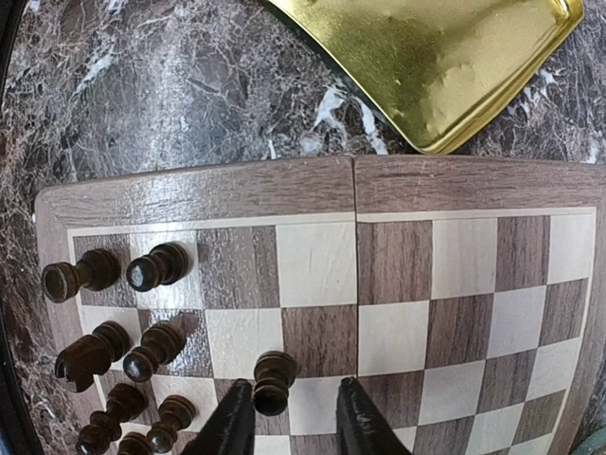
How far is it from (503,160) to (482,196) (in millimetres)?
18

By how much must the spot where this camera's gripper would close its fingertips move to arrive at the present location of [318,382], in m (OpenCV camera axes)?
(0.009, 0.010, 0.026)

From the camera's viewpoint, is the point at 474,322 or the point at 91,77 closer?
the point at 474,322

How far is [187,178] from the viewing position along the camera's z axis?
115 mm

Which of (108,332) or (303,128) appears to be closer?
(108,332)

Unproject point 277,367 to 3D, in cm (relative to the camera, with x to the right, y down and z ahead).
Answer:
(-0.6, 5.1, 11.2)

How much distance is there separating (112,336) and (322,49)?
155mm

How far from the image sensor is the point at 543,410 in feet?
0.38

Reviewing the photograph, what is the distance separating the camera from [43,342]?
0.488ft

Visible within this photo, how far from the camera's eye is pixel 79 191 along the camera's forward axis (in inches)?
4.59

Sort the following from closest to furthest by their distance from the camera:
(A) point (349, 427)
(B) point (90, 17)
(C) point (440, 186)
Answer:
(A) point (349, 427)
(C) point (440, 186)
(B) point (90, 17)

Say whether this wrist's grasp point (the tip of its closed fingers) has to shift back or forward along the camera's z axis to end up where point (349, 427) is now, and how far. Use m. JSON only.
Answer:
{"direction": "back", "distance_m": 0.026}

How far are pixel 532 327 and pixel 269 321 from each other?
0.12 m

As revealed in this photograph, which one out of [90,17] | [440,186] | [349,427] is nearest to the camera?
[349,427]

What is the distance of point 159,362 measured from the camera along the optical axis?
103 mm

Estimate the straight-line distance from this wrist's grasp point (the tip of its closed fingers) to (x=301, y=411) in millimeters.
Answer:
37

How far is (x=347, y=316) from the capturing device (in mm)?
117

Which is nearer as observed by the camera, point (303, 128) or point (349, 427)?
point (349, 427)

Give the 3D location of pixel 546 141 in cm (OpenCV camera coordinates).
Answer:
(13.8, -4.7, 13.6)

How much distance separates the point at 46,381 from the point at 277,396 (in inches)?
6.69

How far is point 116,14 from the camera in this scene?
13.4cm

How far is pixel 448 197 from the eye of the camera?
0.11 meters

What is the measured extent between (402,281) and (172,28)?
158 millimetres

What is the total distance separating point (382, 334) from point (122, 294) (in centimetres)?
10.5

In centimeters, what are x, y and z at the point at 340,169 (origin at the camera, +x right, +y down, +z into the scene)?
(1.6, -2.1, 11.3)

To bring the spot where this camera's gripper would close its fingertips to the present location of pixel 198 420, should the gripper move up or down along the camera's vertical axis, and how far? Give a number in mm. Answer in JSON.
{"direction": "down", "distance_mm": 34}

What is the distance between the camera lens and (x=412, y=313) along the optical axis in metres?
0.12
